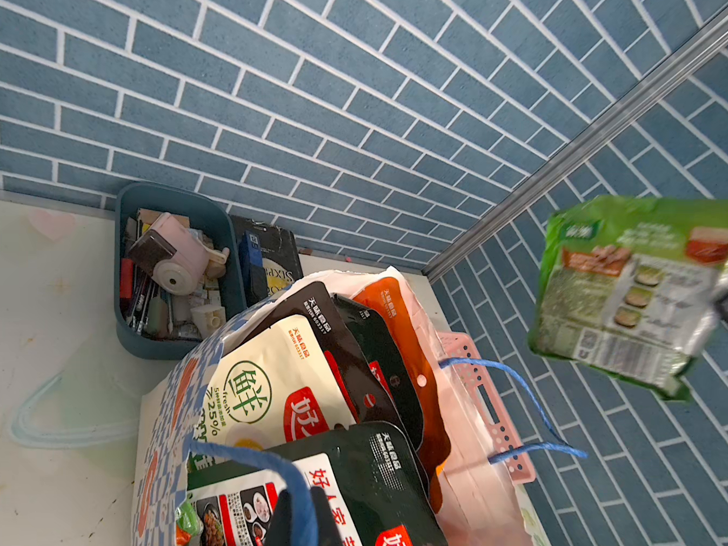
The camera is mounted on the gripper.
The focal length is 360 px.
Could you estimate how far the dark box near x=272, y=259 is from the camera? Estimated at 0.609 metres.
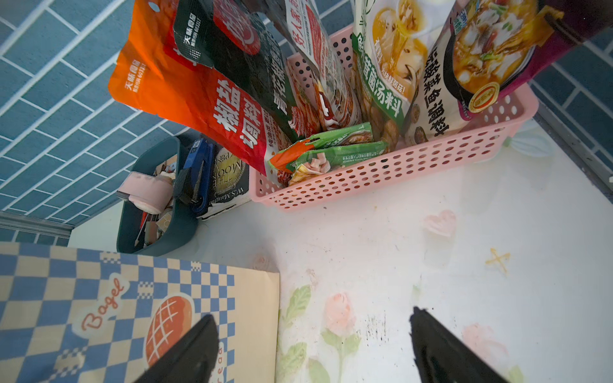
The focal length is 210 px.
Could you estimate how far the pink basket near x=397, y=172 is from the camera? Estimated at 0.296 metres.
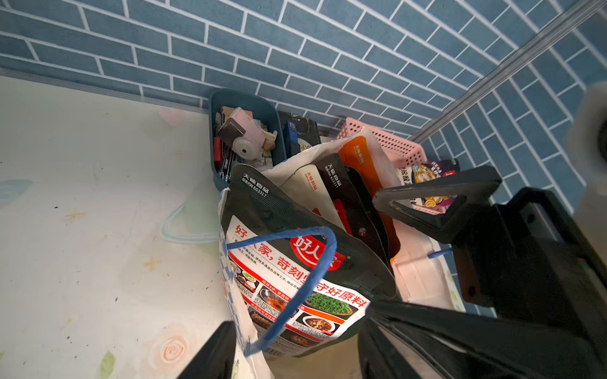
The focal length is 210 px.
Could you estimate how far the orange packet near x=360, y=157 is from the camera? Estimated at 0.268 metres.
